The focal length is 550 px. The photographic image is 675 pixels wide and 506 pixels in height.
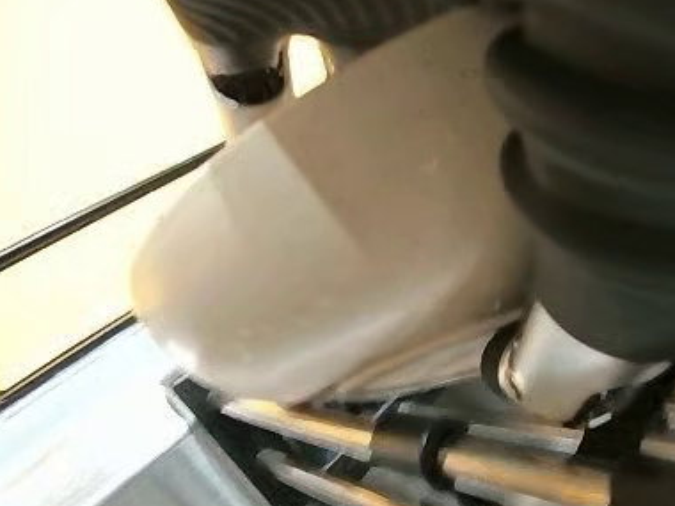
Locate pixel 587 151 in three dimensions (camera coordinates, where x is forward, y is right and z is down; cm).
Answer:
(5.4, 2.5, -1.0)

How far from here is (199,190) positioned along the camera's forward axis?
0.342ft

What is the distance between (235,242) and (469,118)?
4.4 centimetres

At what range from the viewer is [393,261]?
8.6 cm

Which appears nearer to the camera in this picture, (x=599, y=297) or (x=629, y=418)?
(x=599, y=297)

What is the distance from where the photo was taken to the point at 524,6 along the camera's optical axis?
55mm

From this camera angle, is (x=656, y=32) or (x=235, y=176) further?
(x=235, y=176)

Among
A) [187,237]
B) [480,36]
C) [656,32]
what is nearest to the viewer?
[656,32]

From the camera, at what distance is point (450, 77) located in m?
0.080

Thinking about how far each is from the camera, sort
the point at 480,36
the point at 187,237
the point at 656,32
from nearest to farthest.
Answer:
the point at 656,32, the point at 480,36, the point at 187,237

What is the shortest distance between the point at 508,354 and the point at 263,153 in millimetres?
54

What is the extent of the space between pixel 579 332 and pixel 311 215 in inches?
1.75

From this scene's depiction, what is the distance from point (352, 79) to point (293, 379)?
0.183 ft

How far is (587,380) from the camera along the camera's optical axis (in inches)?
3.31

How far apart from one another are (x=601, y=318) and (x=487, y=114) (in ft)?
0.107

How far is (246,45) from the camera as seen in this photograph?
0.094 m

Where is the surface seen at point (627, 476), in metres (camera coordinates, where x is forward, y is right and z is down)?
(0.088, 0.050, 0.039)

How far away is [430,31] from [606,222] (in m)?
0.038

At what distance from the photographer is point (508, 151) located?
70 millimetres

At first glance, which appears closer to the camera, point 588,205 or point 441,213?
point 588,205

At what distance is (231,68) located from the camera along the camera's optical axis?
0.100 meters

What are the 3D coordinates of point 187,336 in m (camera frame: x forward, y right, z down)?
(0.109, -0.028, 0.016)

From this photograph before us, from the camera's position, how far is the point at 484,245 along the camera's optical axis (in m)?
0.082
